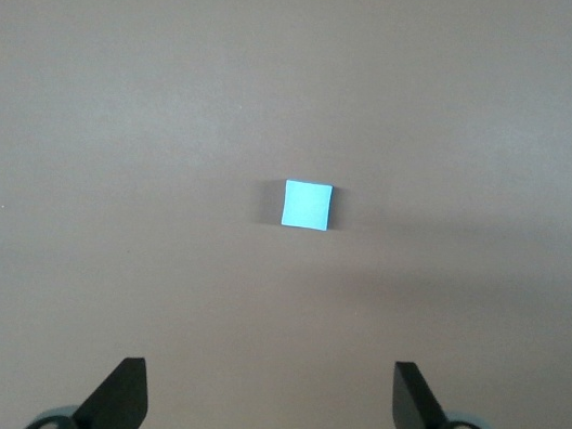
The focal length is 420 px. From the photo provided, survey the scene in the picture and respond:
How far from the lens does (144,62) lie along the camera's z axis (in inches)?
23.66

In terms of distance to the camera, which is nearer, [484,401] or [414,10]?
[414,10]

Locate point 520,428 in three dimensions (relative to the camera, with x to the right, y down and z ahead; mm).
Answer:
(369, 337, 636)

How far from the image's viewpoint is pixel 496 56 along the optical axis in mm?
579

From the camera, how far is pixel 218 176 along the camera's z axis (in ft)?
2.018

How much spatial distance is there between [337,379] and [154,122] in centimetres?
47.3

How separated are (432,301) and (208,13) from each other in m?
0.525

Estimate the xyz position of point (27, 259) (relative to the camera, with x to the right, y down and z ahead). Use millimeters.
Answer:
(-392, 68, 642)

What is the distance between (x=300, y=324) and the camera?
0.635m

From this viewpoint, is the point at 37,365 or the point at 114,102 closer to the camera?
the point at 114,102

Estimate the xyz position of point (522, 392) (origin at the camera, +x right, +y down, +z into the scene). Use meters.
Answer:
(0.368, 0.277, 0.630)

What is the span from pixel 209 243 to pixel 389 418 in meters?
0.393

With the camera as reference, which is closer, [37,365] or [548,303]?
[548,303]

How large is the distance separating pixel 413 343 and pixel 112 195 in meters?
0.504

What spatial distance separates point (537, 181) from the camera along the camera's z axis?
59.5 cm

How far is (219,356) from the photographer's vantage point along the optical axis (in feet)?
2.123

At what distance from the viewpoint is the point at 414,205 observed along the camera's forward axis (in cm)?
60.7

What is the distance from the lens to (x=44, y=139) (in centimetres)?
61.9

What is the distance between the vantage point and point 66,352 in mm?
656

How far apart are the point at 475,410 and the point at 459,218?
1.001 ft

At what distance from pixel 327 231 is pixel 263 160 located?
138 mm
